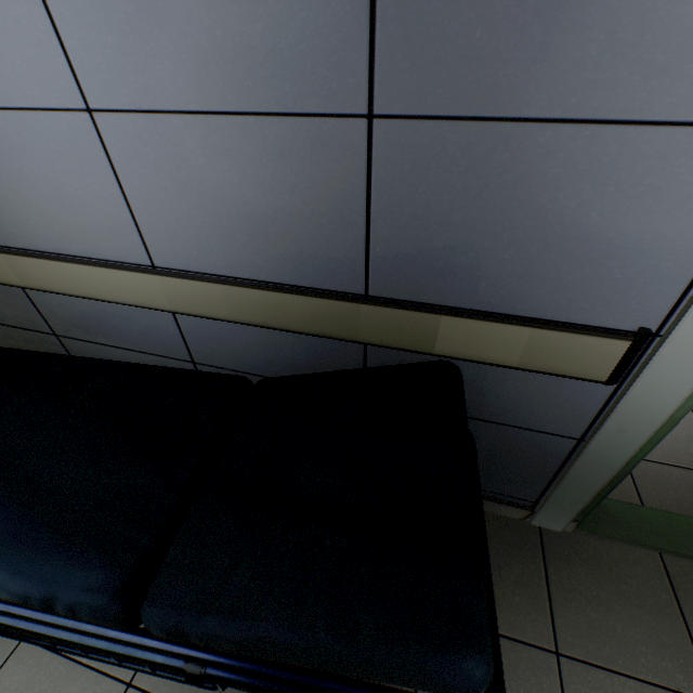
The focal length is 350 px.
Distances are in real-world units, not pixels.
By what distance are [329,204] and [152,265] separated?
76cm

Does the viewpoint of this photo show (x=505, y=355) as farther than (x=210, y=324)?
No

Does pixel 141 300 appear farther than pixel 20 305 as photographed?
No

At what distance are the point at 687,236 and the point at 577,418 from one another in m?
0.66

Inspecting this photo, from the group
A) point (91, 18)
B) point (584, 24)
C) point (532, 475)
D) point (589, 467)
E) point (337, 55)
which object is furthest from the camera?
point (532, 475)

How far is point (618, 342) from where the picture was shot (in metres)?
0.94

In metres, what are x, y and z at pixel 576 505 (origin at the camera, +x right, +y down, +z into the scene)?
(0.98, 0.67, 1.47)

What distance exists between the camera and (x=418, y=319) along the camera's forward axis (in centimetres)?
107

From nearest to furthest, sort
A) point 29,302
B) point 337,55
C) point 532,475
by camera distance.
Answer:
point 337,55, point 532,475, point 29,302

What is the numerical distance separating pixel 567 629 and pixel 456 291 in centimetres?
142

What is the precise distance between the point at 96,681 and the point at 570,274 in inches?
82.4

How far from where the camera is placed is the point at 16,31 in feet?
2.96

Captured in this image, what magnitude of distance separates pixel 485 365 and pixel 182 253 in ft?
3.68

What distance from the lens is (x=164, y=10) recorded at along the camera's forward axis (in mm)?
787

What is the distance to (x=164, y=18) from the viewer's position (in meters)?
0.80

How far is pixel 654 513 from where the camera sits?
1.66 m

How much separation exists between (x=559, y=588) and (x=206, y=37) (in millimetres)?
2220

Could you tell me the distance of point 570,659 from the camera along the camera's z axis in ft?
4.23

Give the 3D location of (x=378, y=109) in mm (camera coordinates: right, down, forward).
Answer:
(74, -544, 797)

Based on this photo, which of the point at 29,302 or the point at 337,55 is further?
the point at 29,302

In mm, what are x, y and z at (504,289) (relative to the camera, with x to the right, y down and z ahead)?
(449, -162, 988)

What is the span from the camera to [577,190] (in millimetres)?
792

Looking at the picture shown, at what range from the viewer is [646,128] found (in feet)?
2.28
